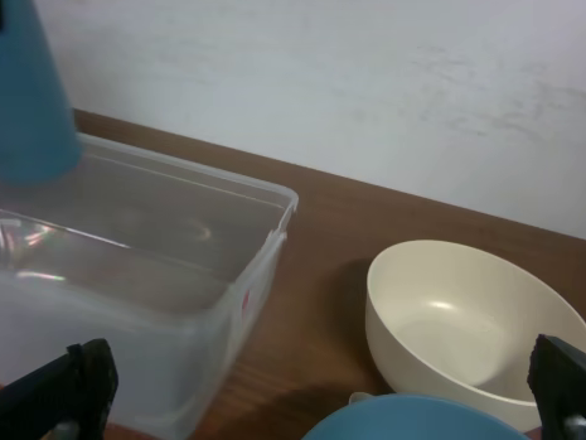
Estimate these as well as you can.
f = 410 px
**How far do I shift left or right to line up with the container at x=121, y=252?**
0.182 m left

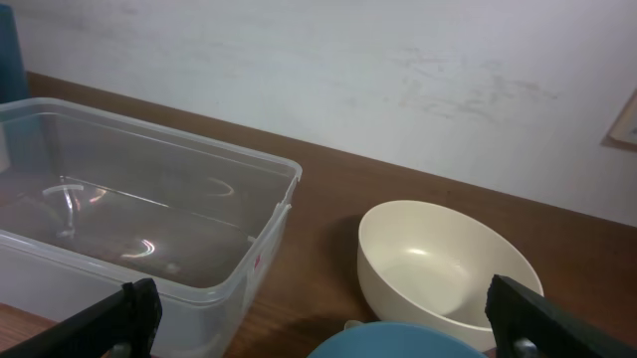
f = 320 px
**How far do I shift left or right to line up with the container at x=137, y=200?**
0.219 m left

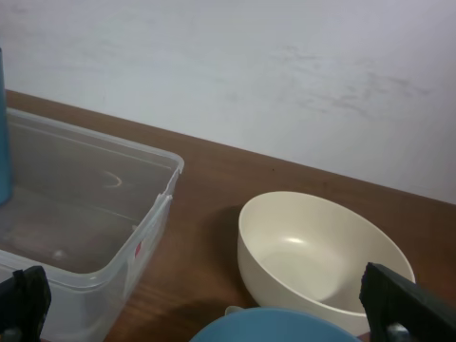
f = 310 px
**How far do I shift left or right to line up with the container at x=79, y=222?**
0.140 m left

